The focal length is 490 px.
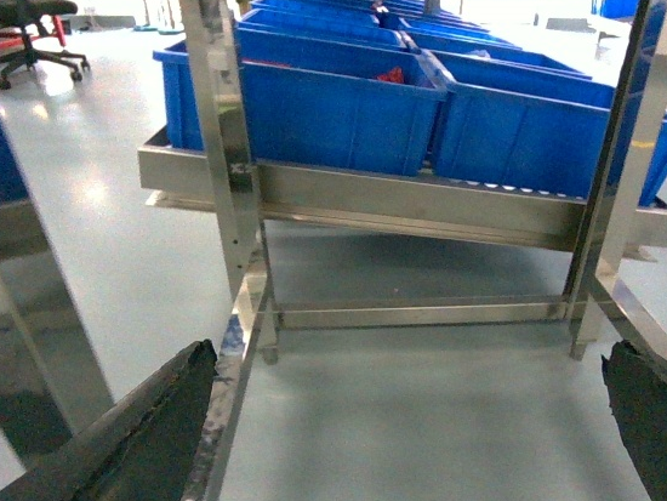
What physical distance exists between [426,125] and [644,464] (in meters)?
0.789

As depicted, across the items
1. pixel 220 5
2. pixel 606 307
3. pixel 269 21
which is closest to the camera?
pixel 220 5

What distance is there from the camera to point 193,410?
0.295 ft

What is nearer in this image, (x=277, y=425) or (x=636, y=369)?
(x=636, y=369)

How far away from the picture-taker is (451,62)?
1.087 meters

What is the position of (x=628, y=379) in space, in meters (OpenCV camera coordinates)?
(0.057, 0.025, 0.089)

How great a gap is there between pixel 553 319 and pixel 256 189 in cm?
64.2

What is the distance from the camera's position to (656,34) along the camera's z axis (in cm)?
61.0

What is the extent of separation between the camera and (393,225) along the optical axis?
87.8cm

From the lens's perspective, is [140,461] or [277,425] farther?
[277,425]

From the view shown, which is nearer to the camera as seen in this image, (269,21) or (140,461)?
(140,461)

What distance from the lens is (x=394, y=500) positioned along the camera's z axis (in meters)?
0.666

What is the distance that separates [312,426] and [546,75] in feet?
3.061

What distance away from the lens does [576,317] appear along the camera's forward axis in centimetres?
86.3

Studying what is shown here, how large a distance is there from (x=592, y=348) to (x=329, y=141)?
2.122 feet

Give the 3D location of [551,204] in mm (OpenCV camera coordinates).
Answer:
(393, -83, 845)

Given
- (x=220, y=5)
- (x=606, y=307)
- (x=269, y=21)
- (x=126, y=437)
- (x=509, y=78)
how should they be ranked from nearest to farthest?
(x=126, y=437), (x=220, y=5), (x=606, y=307), (x=509, y=78), (x=269, y=21)

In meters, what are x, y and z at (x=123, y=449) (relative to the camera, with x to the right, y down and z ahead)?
(-0.030, 0.028, 0.070)

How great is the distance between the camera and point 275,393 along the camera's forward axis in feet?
2.749

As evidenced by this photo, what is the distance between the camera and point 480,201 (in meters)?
0.848

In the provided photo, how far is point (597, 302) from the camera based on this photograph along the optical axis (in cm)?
77.0

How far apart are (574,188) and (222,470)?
77.9cm

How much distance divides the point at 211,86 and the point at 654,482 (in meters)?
0.667
